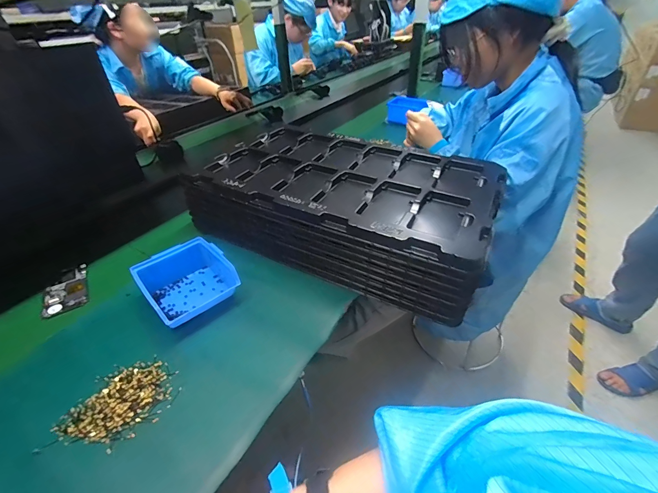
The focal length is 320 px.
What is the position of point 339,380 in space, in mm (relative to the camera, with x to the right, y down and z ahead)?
(37, 498, 1192)

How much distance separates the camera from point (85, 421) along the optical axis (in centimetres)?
37.8

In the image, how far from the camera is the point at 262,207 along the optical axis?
0.559 m

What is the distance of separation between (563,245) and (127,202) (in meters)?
1.869

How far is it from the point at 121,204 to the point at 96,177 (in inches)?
4.02

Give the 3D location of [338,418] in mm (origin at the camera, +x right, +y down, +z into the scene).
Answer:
(32, 606, 1128)

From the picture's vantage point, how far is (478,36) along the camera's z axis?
0.666 meters

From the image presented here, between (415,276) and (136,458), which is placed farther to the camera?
(415,276)

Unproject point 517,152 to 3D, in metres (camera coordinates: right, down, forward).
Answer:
(0.397, -0.197, 0.674)

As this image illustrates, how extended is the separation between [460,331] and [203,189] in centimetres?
91.8

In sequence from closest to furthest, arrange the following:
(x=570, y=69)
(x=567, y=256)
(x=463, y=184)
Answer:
(x=463, y=184)
(x=570, y=69)
(x=567, y=256)

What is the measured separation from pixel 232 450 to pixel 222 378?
0.317 ft

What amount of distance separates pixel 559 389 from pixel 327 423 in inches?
31.45

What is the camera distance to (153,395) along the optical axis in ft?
1.326

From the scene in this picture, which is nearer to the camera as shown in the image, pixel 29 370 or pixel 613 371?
pixel 29 370

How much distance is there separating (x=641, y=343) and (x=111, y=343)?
169.3cm

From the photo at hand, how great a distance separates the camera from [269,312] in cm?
51.8

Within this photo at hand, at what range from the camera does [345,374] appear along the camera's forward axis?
120.3 cm

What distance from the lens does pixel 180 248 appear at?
0.541m

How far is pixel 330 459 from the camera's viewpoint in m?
1.043

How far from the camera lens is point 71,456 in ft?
1.158

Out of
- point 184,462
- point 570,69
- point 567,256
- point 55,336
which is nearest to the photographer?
point 184,462

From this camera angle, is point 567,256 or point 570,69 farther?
point 567,256
